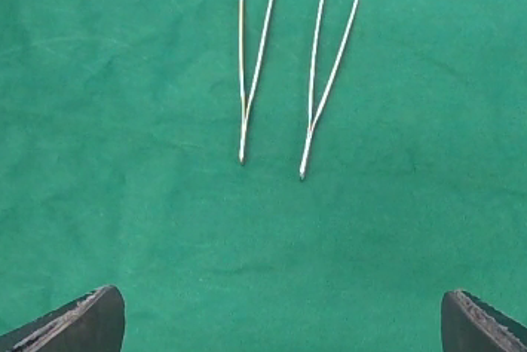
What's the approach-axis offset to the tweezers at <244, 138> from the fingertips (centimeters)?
about 17.2 centimeters
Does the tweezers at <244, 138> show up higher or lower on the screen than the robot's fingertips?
higher
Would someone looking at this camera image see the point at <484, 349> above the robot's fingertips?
no
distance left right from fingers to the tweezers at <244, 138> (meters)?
0.031 meters left
